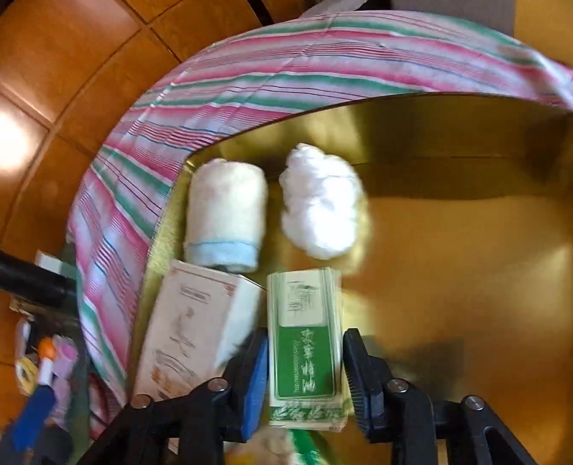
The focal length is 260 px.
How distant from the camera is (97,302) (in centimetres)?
25.0

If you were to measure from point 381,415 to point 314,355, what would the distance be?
0.124 ft

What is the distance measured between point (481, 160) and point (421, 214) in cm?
6.2

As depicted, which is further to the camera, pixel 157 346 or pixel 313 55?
pixel 313 55

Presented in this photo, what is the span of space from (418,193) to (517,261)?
7.2 centimetres

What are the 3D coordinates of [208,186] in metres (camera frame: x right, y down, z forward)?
(-0.048, -0.029, 0.155)

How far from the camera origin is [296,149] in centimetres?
15.0

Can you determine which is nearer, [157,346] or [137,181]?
[157,346]

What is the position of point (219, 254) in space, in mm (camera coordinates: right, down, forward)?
(-37, 11, 140)

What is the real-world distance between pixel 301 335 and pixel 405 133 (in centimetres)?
12.7

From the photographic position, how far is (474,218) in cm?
12.2

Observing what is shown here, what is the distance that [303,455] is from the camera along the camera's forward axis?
0.301ft

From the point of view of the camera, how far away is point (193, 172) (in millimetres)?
177

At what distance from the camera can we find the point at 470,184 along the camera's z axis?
0.427 ft

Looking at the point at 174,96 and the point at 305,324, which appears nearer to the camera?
the point at 305,324

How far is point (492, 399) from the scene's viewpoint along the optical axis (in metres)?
0.079

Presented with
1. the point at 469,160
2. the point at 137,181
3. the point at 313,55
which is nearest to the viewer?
the point at 469,160

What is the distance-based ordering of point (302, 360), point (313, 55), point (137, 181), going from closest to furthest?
point (302, 360), point (313, 55), point (137, 181)

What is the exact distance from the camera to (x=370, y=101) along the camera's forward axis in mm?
125

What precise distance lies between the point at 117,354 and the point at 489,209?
328mm

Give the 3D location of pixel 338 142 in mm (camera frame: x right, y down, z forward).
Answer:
(31, -57, 156)

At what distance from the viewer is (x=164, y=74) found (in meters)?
0.650

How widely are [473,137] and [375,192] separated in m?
0.075
